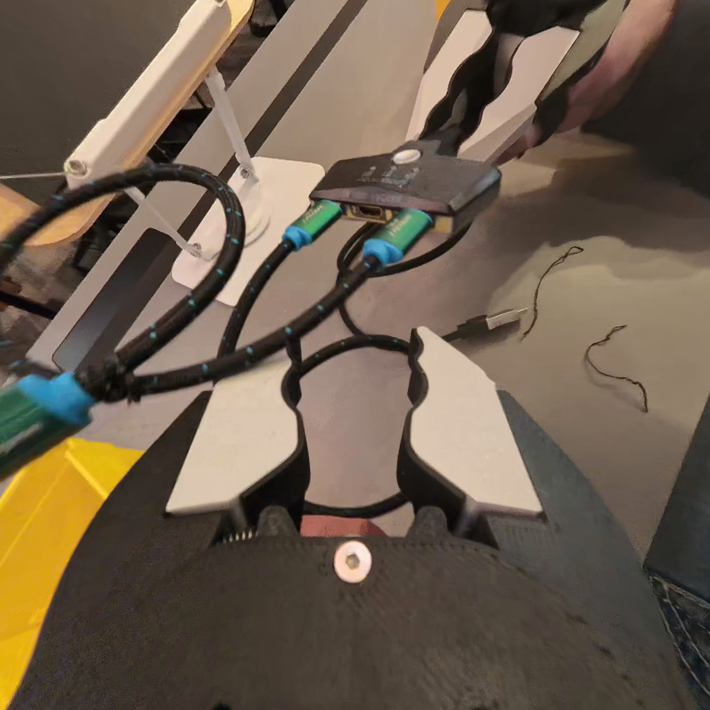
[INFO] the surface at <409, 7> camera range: 18.2 inches
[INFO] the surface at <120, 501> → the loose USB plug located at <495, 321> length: 10.4 inches
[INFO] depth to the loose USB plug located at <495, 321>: 10.1 inches
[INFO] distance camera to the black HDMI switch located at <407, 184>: 5.5 inches
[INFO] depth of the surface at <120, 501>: 2.4 inches
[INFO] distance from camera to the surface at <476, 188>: 5.0 inches
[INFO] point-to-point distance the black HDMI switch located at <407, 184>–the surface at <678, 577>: 11.6 inches
